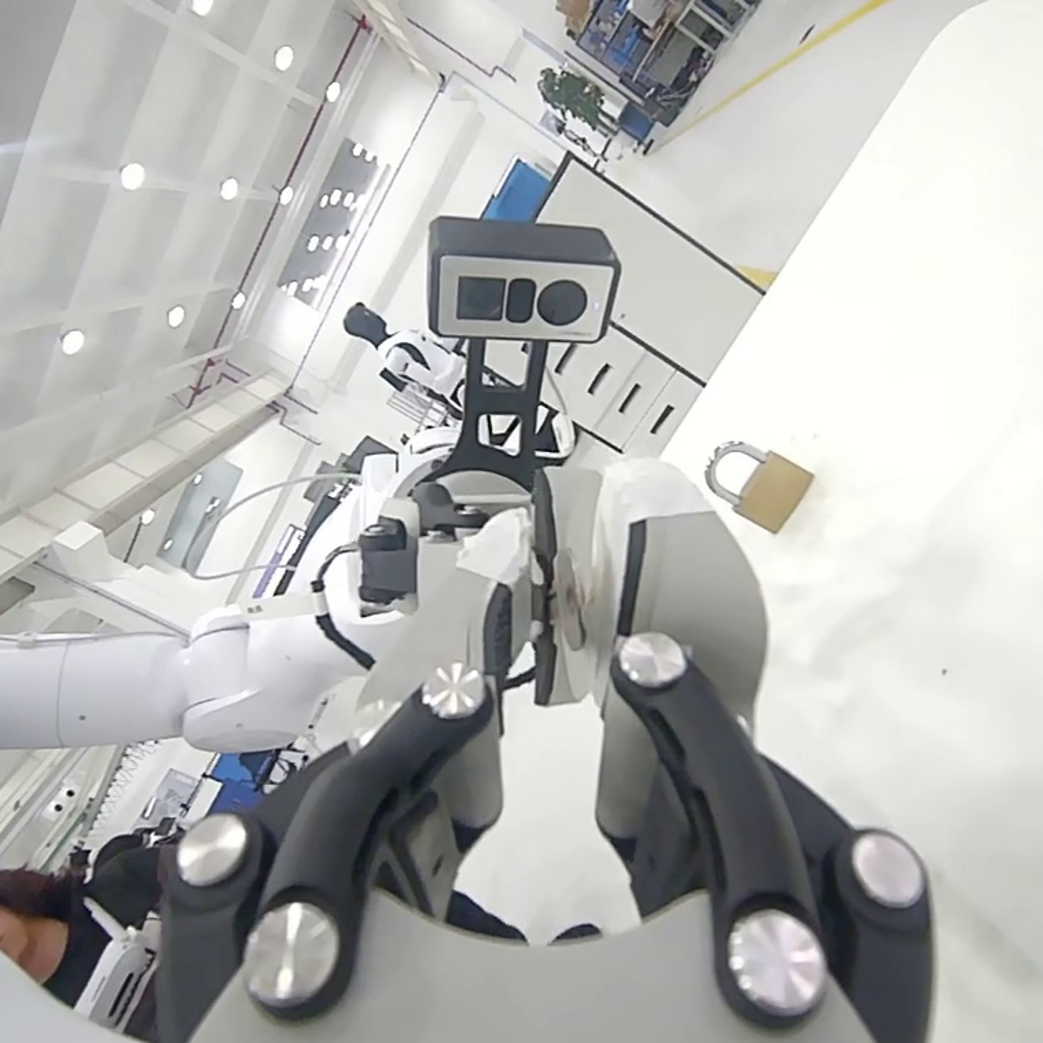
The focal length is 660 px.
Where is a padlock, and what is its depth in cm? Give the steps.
Location: (777, 484)
Opposite edges: (737, 512), (770, 453)
Size in the image = √((770 - 737)² + (512 - 453)²) = 68 px
True size ≈ 4.0 cm
Distance from the camera = focal length × true size / size in the image = 660 × 4.0 / 68 = 38.8 cm
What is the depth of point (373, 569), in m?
0.199
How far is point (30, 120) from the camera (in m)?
3.403
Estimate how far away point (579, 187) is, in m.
1.917
